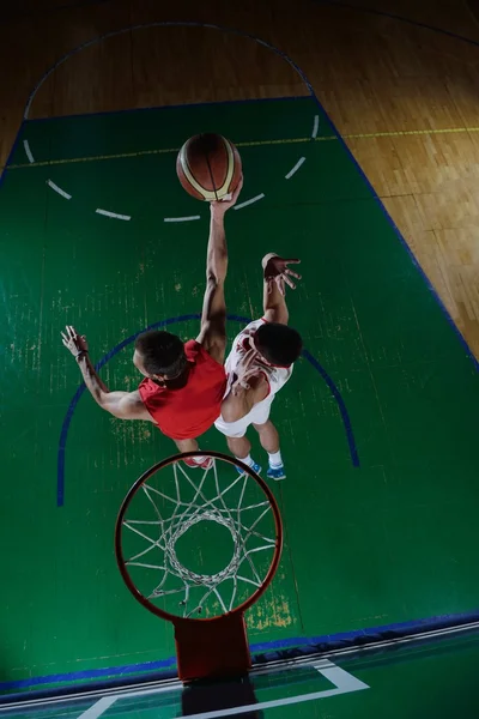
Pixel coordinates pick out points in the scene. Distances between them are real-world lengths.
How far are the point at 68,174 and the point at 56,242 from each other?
87 centimetres

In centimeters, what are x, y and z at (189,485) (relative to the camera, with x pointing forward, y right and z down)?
(375, -34, 88)

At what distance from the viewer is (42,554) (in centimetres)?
359

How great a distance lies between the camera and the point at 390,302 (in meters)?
4.60

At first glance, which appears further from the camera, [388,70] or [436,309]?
[388,70]

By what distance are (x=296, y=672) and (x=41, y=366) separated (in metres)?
2.87

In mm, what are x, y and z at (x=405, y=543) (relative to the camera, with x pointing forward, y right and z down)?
(3623, 1111, 1231)

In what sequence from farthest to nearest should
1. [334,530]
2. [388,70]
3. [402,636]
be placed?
1. [388,70]
2. [334,530]
3. [402,636]

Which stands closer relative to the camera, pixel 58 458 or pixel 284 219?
pixel 58 458

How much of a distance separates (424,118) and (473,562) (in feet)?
15.1

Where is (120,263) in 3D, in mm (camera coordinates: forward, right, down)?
(4758, -1048, -848)

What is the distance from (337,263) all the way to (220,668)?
3.34 metres

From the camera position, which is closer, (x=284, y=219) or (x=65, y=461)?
(x=65, y=461)

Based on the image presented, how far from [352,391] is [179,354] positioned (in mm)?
2035

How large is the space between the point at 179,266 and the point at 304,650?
3.10 metres

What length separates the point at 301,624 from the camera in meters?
3.36

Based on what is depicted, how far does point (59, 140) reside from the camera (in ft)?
18.2

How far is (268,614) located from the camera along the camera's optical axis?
134 inches

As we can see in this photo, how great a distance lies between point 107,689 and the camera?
281 centimetres

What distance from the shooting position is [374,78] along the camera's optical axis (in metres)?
6.23

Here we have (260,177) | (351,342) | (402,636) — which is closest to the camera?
(402,636)

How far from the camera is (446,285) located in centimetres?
472

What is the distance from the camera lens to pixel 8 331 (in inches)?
175
